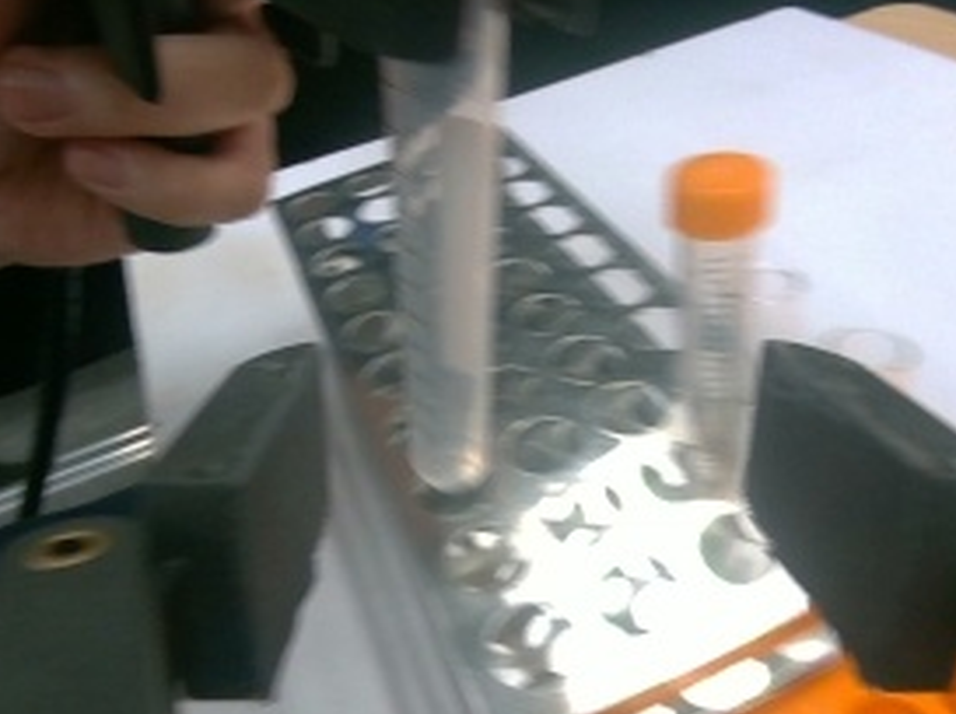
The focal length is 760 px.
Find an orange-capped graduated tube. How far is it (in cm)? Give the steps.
Pixel: (719, 197)
Opposite edges: (721, 155), (721, 495)
Size in pixels = 495 - 155 = 340 px
True size ≈ 7.3 cm
Depth = focal length · true size / size in pixels = 760 · 7.3 / 340 = 16.3 cm
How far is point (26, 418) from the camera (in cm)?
132.6
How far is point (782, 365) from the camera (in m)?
0.092
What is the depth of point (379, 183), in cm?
29.7
